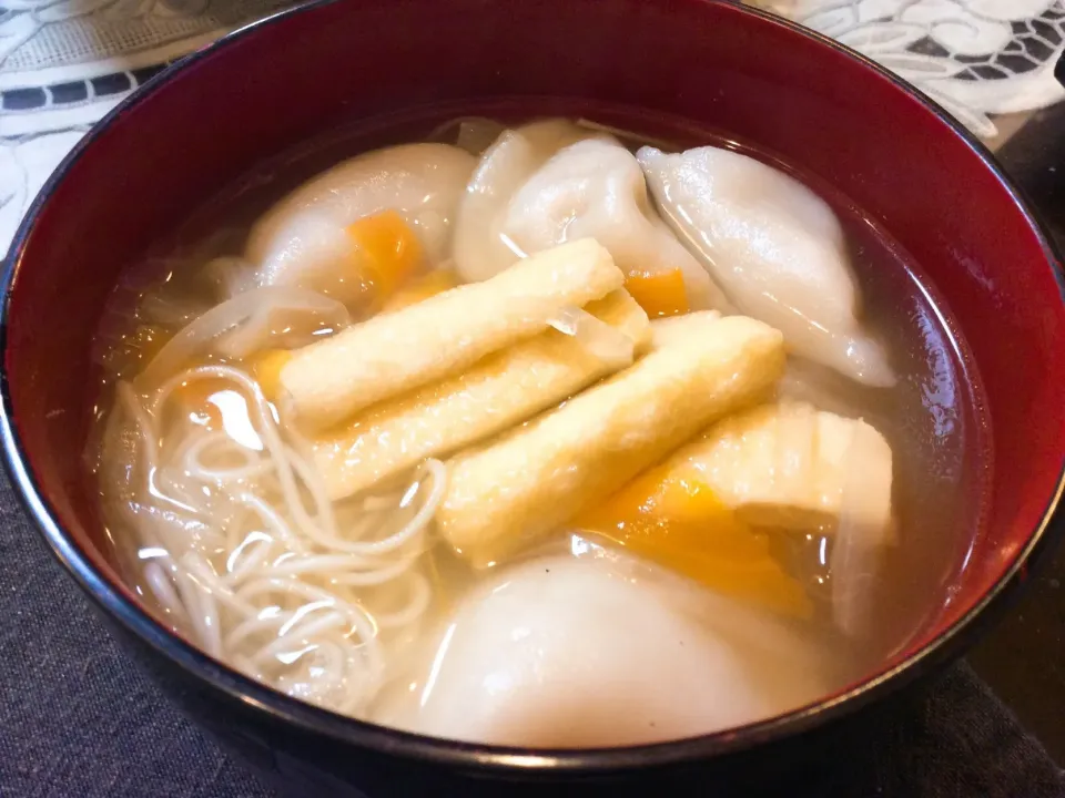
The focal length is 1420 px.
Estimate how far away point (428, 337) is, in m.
0.167
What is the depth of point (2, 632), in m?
0.172
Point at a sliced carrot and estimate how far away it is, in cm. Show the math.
Pixel: (697, 539)
Edge pixels: (615, 494), (812, 610)
Size in pixels = sqrt((812 - 615)^2 + (610 - 494)^2) = 229 px
Real size ≈ 2.6 cm
Depth = focal length * real size / size in pixels = 1420 * 2.6 / 229 = 16.1 cm
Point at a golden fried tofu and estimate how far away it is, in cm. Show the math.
Pixel: (606, 432)
Edge pixels: (443, 535), (772, 329)
Size in pixels = sqrt((772 - 443)^2 + (535 - 329)^2) = 388 px
Real size ≈ 4.5 cm
Depth = focal length * real size / size in pixels = 1420 * 4.5 / 388 = 16.5 cm
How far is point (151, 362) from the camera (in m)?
0.179
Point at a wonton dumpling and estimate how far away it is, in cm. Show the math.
Pixel: (601, 661)
Edge pixels: (378, 704), (814, 654)
Size in pixels = sqrt((814 - 378)^2 + (704 - 654)^2) = 439 px
Real size ≈ 4.7 cm
Depth = focal length * real size / size in pixels = 1420 * 4.7 / 439 = 15.2 cm
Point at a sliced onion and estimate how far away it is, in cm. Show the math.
Pixel: (859, 535)
Edge pixels: (850, 635), (868, 427)
Size in pixels = sqrt((868 - 850)^2 + (635 - 427)^2) = 209 px
Real size ≈ 2.5 cm
Depth = focal length * real size / size in pixels = 1420 * 2.5 / 209 = 17.0 cm
